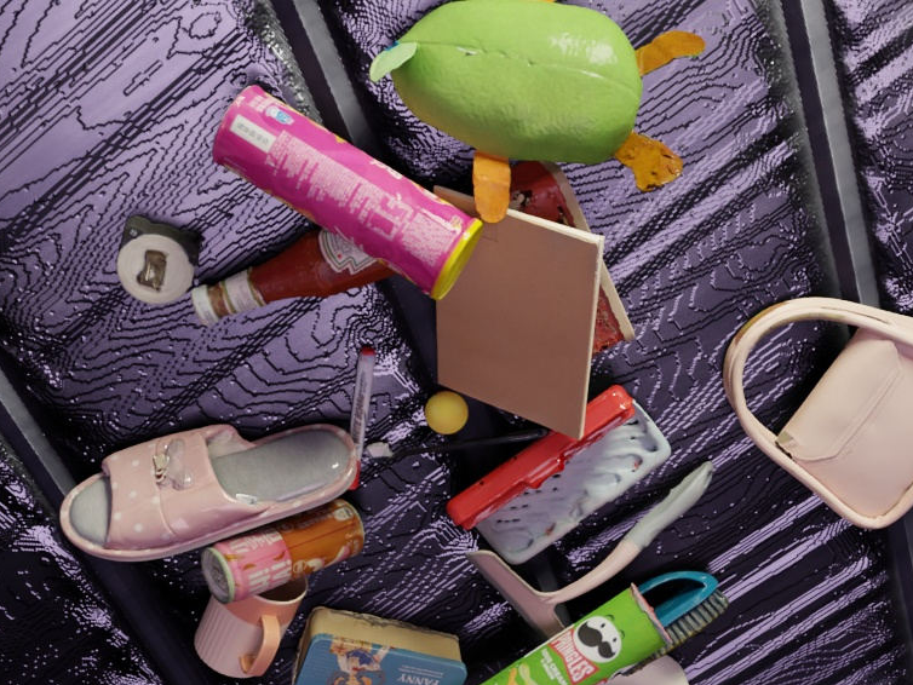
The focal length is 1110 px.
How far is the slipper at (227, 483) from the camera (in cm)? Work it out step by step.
Edges: (60, 528), (354, 444)
True size parallel to the image plane ≈ 27.6 cm
Apparent size = √((354 - 60)² + (528 - 444)²) = 306 px
Depth = focal length · true size / apparent size = 1110 · 27.6 / 306 = 100.1 cm
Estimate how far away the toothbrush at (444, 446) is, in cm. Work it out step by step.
Edges: (364, 452), (542, 437)
True size parallel to the image plane ≈ 16.5 cm
Apparent size = √((542 - 364)² + (452 - 437)²) = 179 px
Depth = focal length · true size / apparent size = 1110 · 16.5 / 179 = 102.3 cm
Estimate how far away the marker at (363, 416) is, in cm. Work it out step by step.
Edges: (368, 346), (351, 489)
True size parallel to the image plane ≈ 13.5 cm
Apparent size = √((368 - 351)² + (489 - 346)²) = 144 px
Depth = focal length · true size / apparent size = 1110 · 13.5 / 144 = 104.1 cm
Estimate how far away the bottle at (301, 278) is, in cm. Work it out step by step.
Edges: (196, 315), (382, 262)
True size parallel to the image plane ≈ 16.4 cm
Apparent size = √((382 - 196)² + (315 - 262)²) = 193 px
Depth = focal length · true size / apparent size = 1110 · 16.4 / 193 = 94.3 cm
